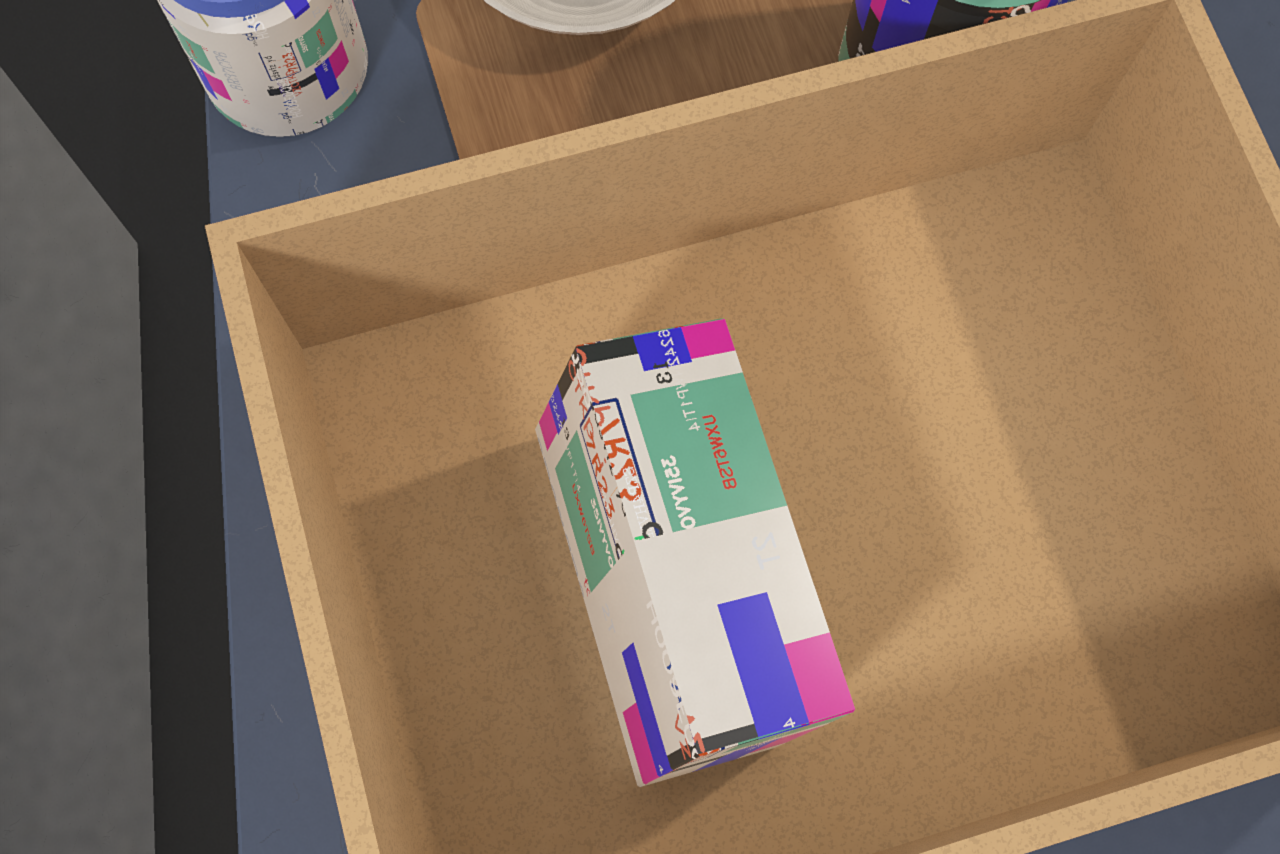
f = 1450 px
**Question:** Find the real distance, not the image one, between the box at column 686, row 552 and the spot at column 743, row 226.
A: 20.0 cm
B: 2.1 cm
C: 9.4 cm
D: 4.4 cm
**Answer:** A: 20.0 cm

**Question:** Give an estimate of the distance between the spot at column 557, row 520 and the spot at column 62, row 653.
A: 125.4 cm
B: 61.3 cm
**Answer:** B: 61.3 cm

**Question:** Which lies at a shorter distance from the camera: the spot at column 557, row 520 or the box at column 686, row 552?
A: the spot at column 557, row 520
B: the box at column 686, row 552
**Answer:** B: the box at column 686, row 552

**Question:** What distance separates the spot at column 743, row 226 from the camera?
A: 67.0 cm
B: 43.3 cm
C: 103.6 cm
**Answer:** A: 67.0 cm

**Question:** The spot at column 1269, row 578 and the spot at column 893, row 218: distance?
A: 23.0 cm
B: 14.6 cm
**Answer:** A: 23.0 cm

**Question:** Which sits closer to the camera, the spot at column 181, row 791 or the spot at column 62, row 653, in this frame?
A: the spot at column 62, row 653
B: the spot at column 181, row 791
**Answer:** A: the spot at column 62, row 653

